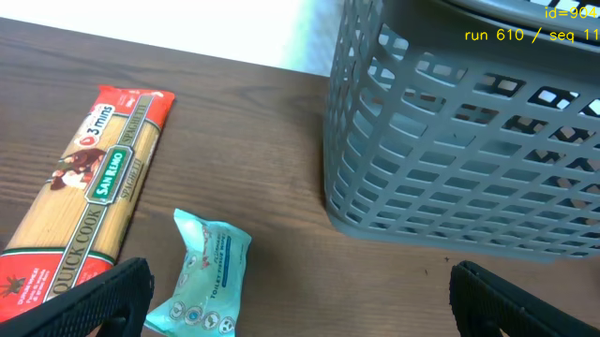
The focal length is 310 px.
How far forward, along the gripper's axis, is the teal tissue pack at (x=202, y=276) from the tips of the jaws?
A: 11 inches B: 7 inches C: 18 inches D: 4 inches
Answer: D
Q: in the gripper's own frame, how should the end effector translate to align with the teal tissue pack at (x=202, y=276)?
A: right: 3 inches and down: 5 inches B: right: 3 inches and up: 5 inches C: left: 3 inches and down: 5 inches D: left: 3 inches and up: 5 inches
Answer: C
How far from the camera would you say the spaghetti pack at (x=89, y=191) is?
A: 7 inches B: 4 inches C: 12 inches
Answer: C
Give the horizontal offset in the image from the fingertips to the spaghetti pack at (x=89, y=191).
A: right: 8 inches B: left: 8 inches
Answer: B
